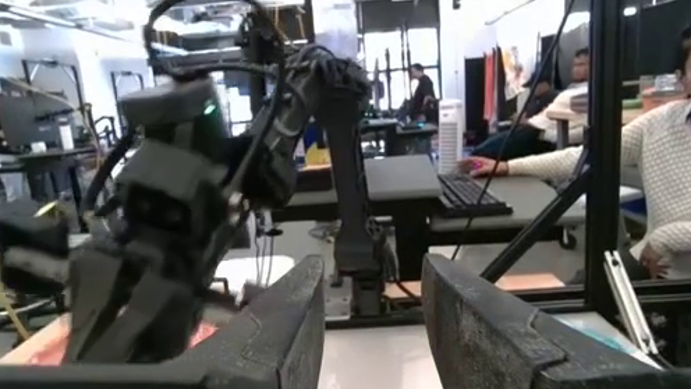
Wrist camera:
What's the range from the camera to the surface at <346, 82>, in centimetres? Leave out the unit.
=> 56.1
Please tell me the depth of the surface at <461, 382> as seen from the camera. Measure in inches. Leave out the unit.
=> 3.2
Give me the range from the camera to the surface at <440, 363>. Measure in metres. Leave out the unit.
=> 0.092
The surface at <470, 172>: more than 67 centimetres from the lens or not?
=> yes
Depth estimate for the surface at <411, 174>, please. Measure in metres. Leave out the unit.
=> 1.216
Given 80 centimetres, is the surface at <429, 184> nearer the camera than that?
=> no
